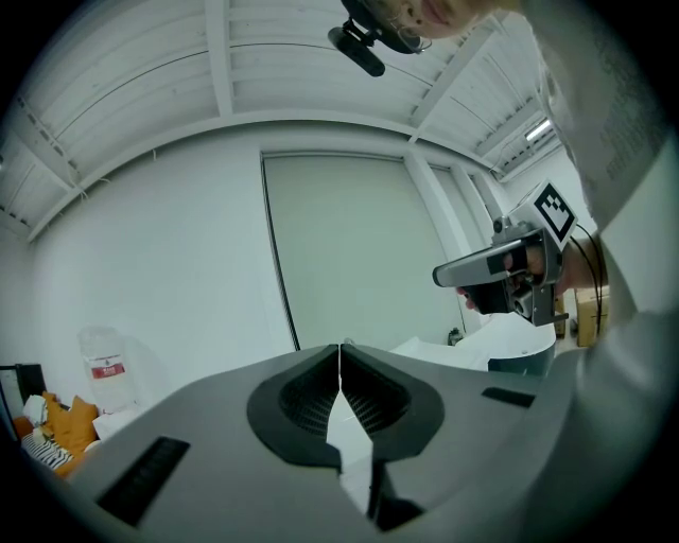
The distance between the lens and the spot at pixel x=439, y=331 is 4.1 feet.
From the lens, the spot at pixel x=424, y=229 is about 4.9 feet away.
In camera coordinates, the spot at pixel x=332, y=280 has a depth of 3.5 feet.
From where the picture was taken, the spot at pixel x=447, y=170 is about 6.6 feet away.
